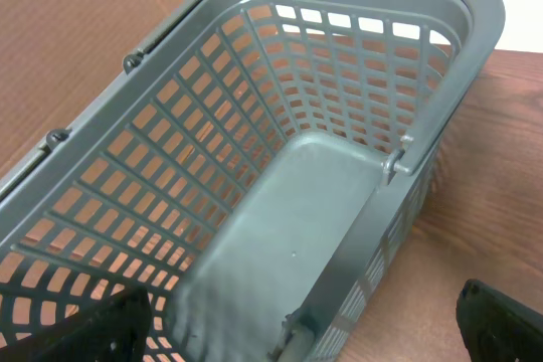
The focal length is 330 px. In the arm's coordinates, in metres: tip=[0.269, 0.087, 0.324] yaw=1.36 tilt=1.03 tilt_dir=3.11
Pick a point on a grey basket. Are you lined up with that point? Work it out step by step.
Grey basket: at (153, 200)
Going straight down, the gripper lands at: (338, 327)
Offset right in the image ≈ -0.232 m
Offset up in the image ≈ 0.158 m
Image right, in the arm's axes = (cos(yaw), sin(yaw)) = (cos(1.36), sin(1.36)) = (0.209, 0.978)
Image up, in the arm's axes = (-sin(yaw), cos(yaw)) = (-0.978, 0.209)
Move = offset right · image right + offset up · image up = -0.232 · (0.209, 0.978) + 0.158 · (-0.978, 0.209) = (-0.203, -0.194) m
Target = tip + move = (0.269, 0.087) + (-0.203, -0.194) = (0.066, -0.107) m
Length of the move = √((-0.203)² + (-0.194)²) = 0.281 m
Lined up (within 0.02 m)? 0.281 ≥ 0.02, so no
